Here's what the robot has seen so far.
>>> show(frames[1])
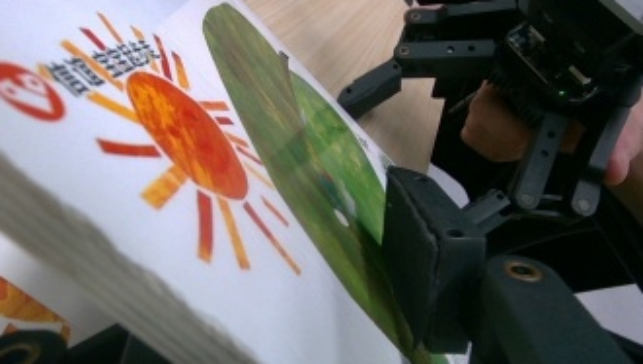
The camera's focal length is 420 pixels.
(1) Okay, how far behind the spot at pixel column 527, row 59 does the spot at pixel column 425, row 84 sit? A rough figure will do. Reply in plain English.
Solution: 0.15m.
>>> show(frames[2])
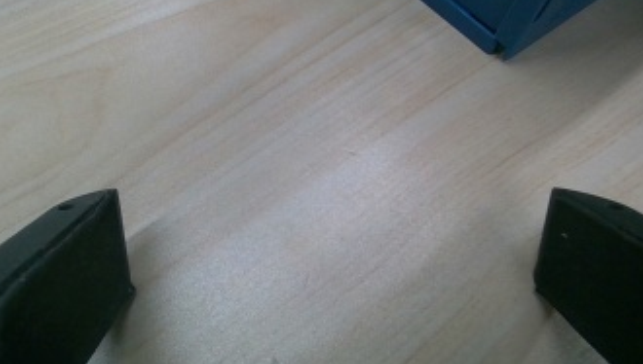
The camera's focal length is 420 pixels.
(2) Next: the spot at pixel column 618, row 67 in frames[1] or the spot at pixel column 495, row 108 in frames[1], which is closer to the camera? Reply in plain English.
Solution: It's the spot at pixel column 618, row 67 in frames[1].
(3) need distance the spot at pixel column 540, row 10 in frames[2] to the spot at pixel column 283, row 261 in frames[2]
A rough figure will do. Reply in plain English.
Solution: Somewhere around 0.09m.
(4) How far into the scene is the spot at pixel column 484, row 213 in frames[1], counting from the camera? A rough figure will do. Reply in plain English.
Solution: Somewhere near 0.20m.
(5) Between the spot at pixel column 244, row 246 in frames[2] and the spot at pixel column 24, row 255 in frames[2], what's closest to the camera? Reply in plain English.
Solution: That's the spot at pixel column 24, row 255 in frames[2].
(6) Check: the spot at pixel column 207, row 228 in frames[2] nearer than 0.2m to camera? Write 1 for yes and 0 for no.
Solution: 1
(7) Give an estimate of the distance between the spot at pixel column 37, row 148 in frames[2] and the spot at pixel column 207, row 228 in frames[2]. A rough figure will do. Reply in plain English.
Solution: Just about 0.05m.
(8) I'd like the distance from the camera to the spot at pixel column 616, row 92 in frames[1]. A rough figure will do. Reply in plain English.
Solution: Roughly 0.20m.
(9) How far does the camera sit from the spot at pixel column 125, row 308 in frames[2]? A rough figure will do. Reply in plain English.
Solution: That's 0.09m.
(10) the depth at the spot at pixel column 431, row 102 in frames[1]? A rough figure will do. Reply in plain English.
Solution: I'd say 0.35m.
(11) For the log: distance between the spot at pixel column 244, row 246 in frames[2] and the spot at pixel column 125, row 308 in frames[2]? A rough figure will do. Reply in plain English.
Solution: approx 0.03m
